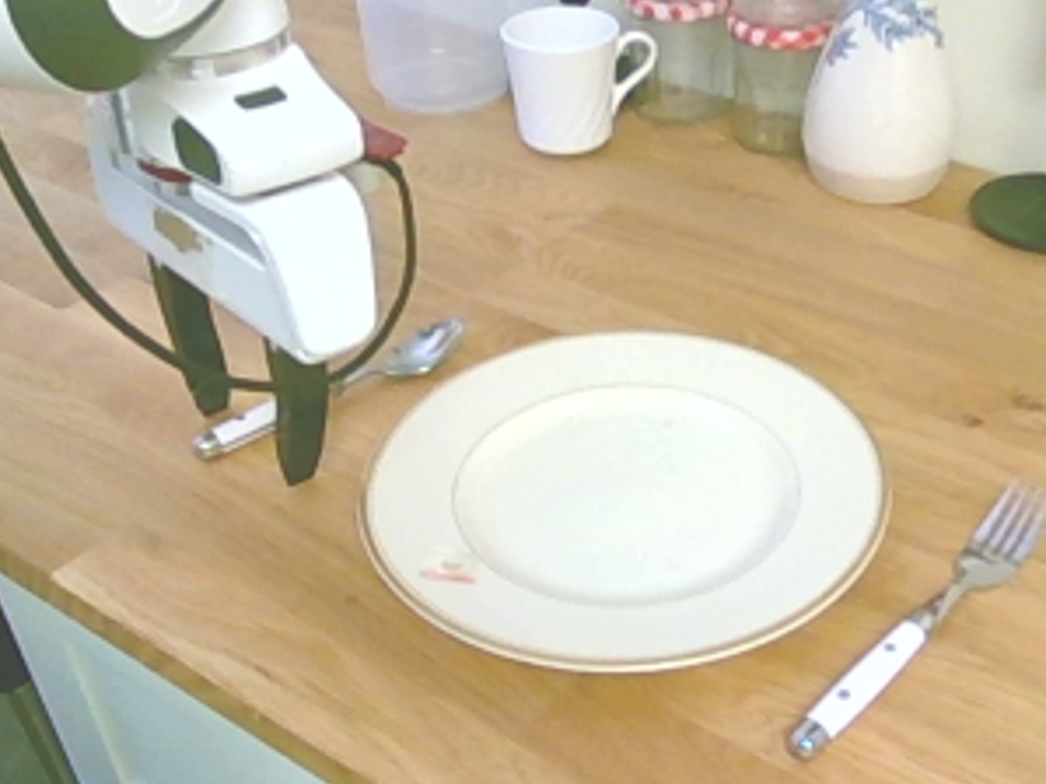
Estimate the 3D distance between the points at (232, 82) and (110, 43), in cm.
10.0
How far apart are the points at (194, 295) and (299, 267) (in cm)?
15.5
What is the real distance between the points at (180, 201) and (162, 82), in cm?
8.2
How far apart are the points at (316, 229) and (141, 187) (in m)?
0.137
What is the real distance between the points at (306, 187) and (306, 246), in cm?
2.6
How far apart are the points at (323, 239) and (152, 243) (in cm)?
14.4
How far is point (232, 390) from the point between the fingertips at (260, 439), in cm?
4.2
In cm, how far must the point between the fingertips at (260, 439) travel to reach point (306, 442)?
5.7
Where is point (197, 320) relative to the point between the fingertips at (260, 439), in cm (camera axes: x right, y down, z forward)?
-2.9, -6.1, -1.1
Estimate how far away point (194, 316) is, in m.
0.705
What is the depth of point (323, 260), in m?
0.580
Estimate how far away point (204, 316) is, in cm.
71.0
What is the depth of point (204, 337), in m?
0.715
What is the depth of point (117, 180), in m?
0.673
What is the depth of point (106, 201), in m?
0.693
